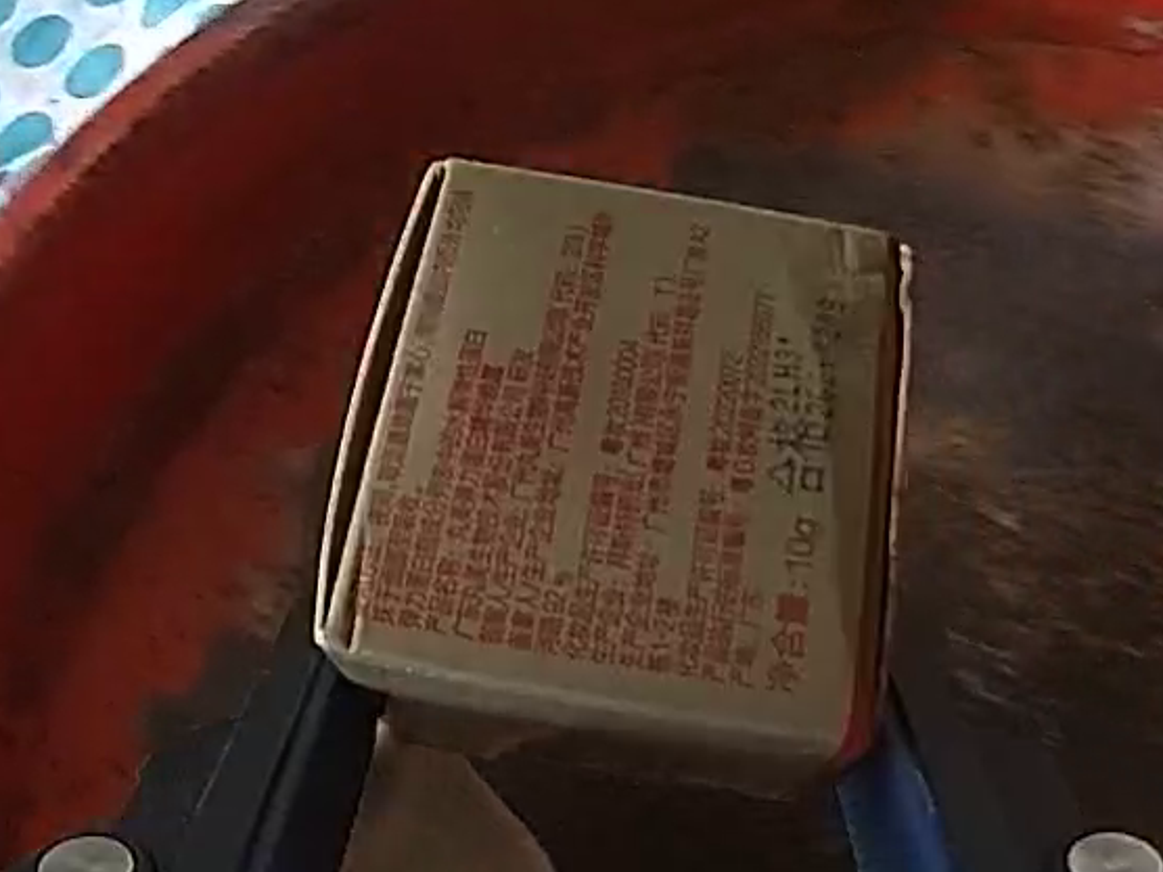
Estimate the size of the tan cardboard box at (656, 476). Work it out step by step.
Actual size ≈ 4.4 cm
Endpoints: (347, 420), (893, 519)
Size in the image = √((893 - 347)² + (519 - 420)²) = 555 px
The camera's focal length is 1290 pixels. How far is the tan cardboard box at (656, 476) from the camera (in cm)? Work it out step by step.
Depth = focal length × actual size / size in the image = 1290 × 4.4 / 555 = 10.2 cm
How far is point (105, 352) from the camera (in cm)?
16.8
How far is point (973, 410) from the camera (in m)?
0.176
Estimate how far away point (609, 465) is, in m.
0.100
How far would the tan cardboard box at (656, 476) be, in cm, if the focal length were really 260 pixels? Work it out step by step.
Depth = focal length × actual size / size in the image = 260 × 4.4 / 555 = 2.1 cm
